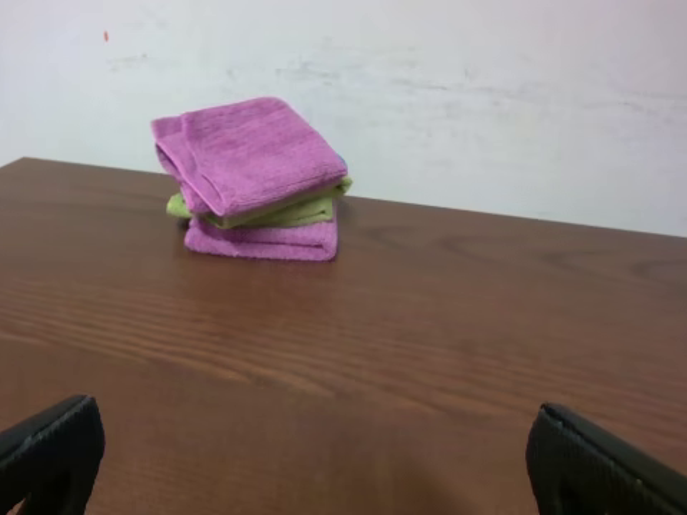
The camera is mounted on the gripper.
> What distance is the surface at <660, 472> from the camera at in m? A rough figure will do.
0.07
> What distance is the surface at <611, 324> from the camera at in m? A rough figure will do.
0.43
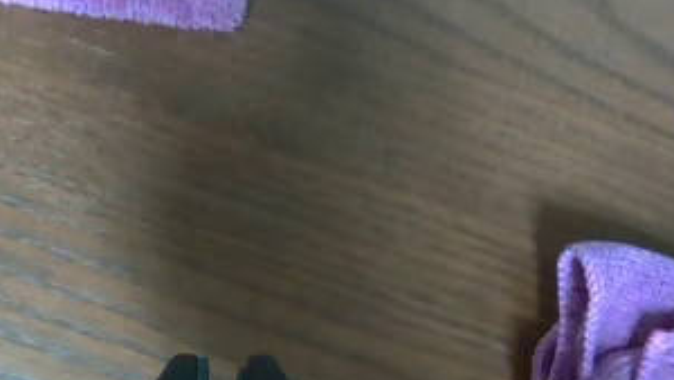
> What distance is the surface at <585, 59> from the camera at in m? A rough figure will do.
0.29
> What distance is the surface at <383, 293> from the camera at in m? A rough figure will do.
0.24
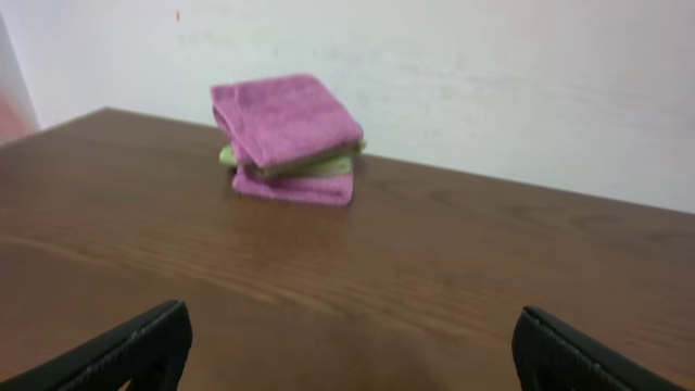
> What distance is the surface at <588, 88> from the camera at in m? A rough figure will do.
0.55
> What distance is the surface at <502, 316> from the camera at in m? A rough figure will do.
0.33
